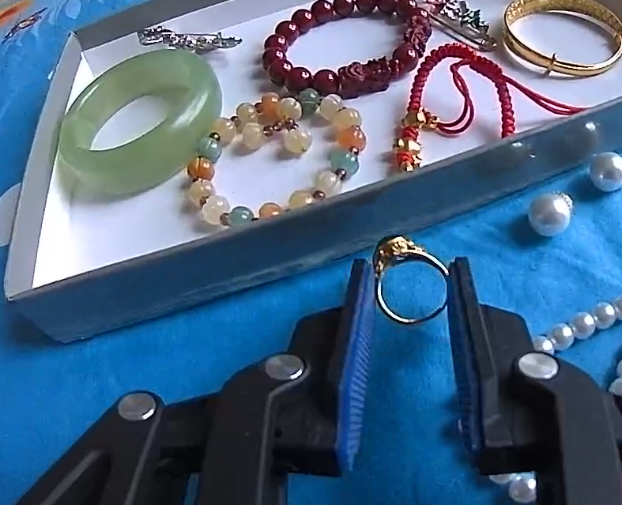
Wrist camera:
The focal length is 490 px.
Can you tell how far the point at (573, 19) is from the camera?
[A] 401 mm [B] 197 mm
[B]
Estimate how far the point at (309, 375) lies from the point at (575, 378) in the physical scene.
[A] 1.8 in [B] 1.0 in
[A]
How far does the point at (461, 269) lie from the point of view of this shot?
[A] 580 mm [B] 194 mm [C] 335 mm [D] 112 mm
[D]
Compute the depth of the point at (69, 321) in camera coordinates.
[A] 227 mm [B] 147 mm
[B]
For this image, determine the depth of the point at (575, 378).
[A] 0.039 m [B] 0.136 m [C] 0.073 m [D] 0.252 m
[C]
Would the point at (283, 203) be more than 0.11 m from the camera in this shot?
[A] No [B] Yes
[B]
